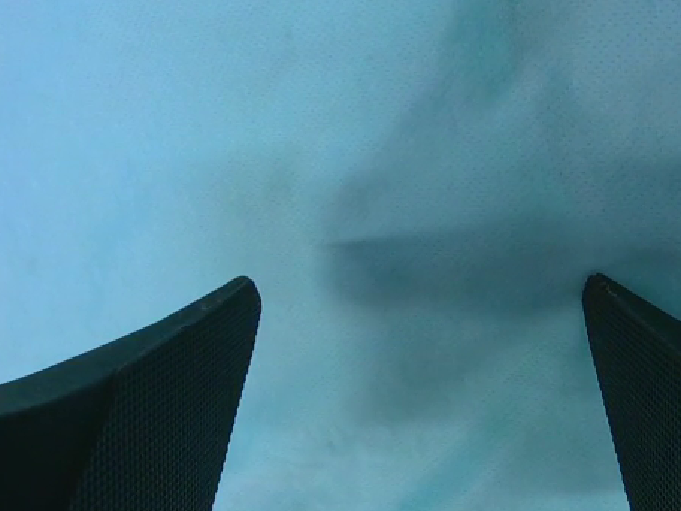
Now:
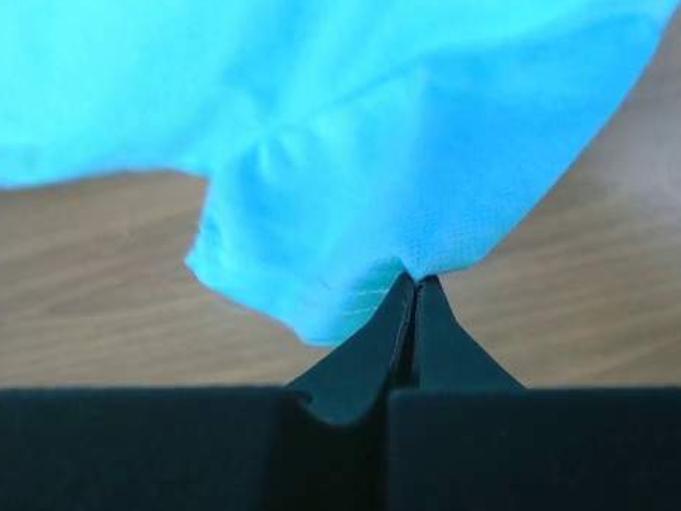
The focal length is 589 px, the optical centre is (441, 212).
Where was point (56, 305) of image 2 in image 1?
out of view
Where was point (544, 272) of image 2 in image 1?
out of view
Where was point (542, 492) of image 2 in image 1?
on the gripper
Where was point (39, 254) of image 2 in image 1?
out of view
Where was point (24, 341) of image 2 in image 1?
out of view
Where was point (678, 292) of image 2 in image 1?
out of view
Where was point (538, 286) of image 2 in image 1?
out of view
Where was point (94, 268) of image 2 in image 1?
out of view
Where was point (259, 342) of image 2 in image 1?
out of view
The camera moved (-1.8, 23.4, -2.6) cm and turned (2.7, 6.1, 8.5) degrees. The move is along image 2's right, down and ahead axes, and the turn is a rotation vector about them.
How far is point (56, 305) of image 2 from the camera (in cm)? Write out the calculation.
Match in image 1: out of view, so can't triangulate
Depth by eye ≈ 28.3 cm
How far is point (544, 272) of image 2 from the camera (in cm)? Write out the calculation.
Match in image 1: out of view, so can't triangulate
Depth by eye ≈ 24.6 cm
